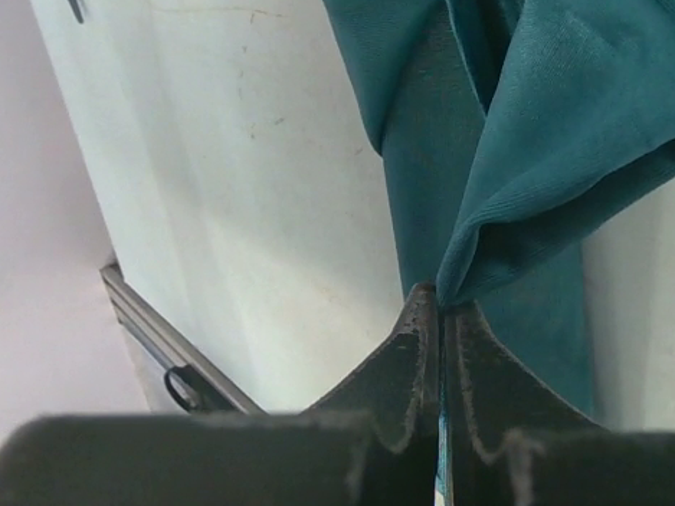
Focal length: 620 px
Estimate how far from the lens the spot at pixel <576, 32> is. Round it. Its depth is about 0.12 meters.
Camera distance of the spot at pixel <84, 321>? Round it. 0.79 meters.
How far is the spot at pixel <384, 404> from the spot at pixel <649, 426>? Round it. About 0.15 meters.
